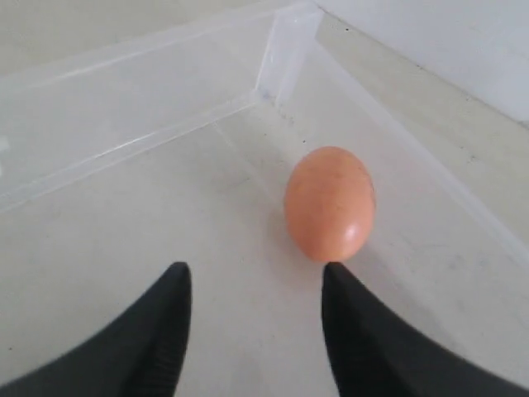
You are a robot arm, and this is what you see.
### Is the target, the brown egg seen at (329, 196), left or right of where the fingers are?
right

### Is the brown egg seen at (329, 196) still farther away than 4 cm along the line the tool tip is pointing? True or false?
true

